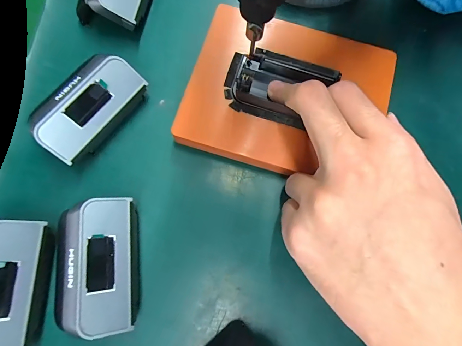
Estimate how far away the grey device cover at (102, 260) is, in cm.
16.3
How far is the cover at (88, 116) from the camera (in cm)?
18.6
